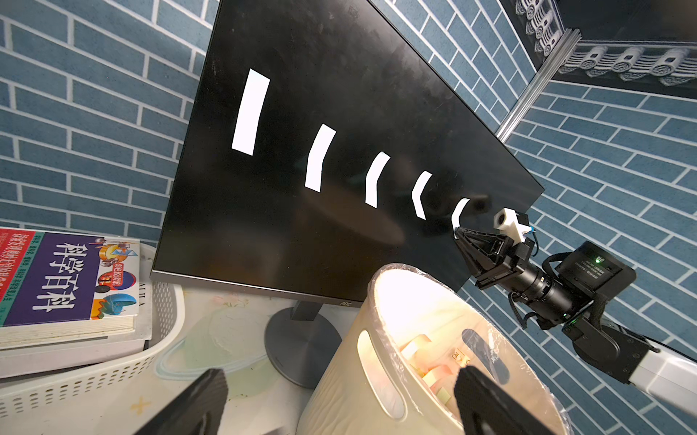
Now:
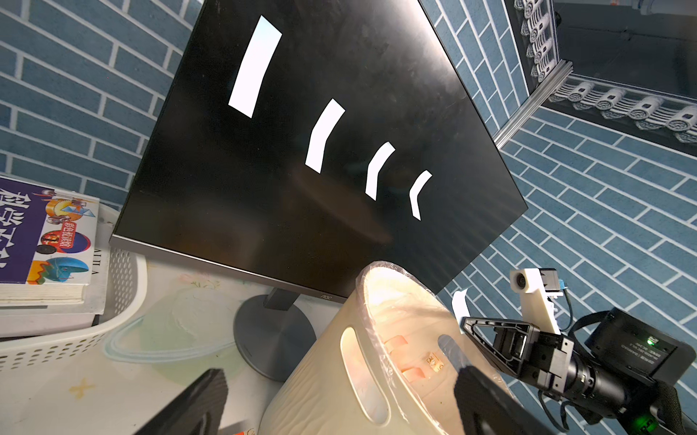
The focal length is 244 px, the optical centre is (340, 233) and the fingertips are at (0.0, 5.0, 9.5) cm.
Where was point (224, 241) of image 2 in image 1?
[248, 262]
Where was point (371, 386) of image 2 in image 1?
[387, 384]
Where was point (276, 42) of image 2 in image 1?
[266, 87]
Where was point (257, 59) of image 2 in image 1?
[252, 104]
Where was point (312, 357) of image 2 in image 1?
[335, 362]
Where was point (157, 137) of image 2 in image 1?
[178, 182]
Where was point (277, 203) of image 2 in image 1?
[290, 222]
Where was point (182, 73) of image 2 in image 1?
[192, 127]
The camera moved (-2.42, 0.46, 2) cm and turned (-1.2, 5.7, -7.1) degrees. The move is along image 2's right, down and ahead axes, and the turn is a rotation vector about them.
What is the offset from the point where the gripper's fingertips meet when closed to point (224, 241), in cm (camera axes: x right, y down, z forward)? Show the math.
In image 1: (248, 262)
Lens distortion: small
With the camera's turn undone = (248, 262) rotated by (1.2, -5.7, 7.1) degrees = (217, 244)
Disparity in x = 217 − 224 = -7 px, too small to triangulate
Estimated depth ≈ 31.5 cm
Right of the camera = (x − centre x) × depth ÷ focal length = (224 − 340) × 31.5 ÷ 244 = -15.0 cm
Down from the camera = (y − centre y) × depth ÷ focal length = (241 − 233) × 31.5 ÷ 244 = 1.0 cm
Offset = (right, down, depth) − fingertips = (-15.0, 1.0, 31.5) − (0.0, 5.0, 9.5) = (-15.0, -4.0, 22.0) cm
Would closing now pinch that exact spot? no
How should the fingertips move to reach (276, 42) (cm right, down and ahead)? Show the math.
In image 1: (266, 87)
Lens distortion: small, but non-square pixels can throw off triangulation
Estimated depth ≈ 21.2 cm
Right of the camera ≈ -5.6 cm
Down from the camera ≈ -15.5 cm
Offset = (right, down, depth) − fingertips = (-5.6, -15.5, 21.2) − (0.0, 5.0, 9.5) = (-5.6, -20.5, 11.7) cm
Would closing now pinch that exact spot? no
